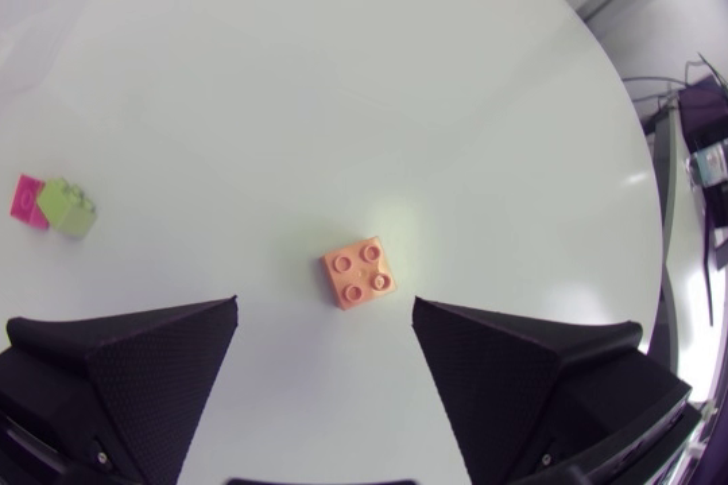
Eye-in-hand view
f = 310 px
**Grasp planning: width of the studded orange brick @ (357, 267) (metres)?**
0.032 m

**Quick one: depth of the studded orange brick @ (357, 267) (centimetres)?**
15.9 cm

